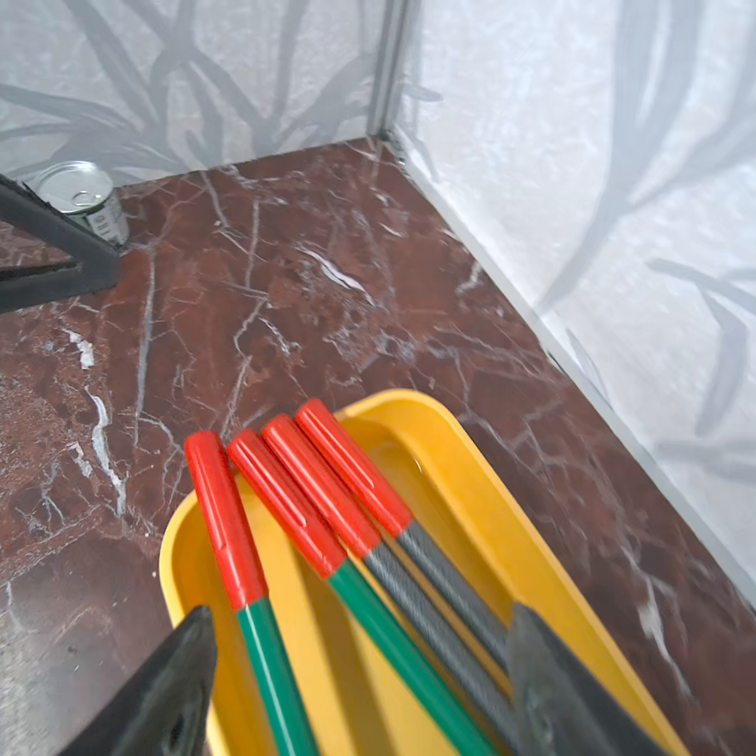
[request] If you want to line up with the red handle near 336,445, is it a left or a right move?
[reply] left
[request] how far is the shallow yellow plastic storage box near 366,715 off the gripper line vertically in the hand cam
Roughly is fine.
[reply] 259 mm down
[request] In the approach direction, what's the distance between the fingertips and the green shaft near 349,584? Roughly is fine.
[reply] about 138 mm
[request] the depth at the shallow yellow plastic storage box? Roughly is fine.
[reply] about 314 mm
[request] What is the forward (approach-axis) distance from the jaw tips to the red handle near 336,445? Roughly is fine.
[reply] about 199 mm
[request] By how much, and which way, is the green shaft near 349,584 off to the side of the gripper? Roughly is fine.
[reply] 8 mm left
